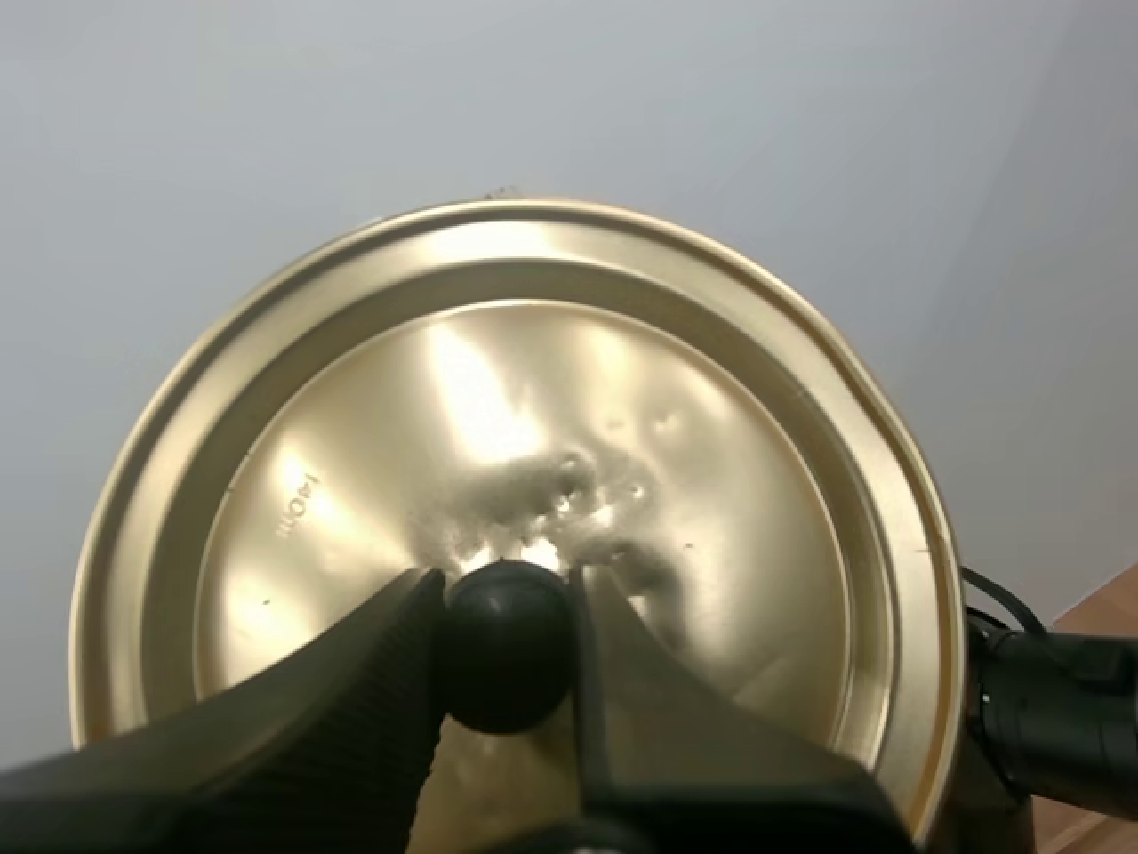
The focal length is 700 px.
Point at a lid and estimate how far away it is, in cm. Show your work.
Pixel: (552, 383)
Edge pixels: (124, 449), (951, 545)
Apparent span = √((951 - 124)² + (545 - 449)²) = 833 px
Physical span ≈ 16.3 cm
Distance = focal length · physical span / apparent span = 700 · 16.3 / 833 = 13.7 cm
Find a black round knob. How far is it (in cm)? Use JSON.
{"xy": [504, 641], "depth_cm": 11.6}
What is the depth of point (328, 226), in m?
0.385
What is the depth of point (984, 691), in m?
0.246
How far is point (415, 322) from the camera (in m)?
0.150
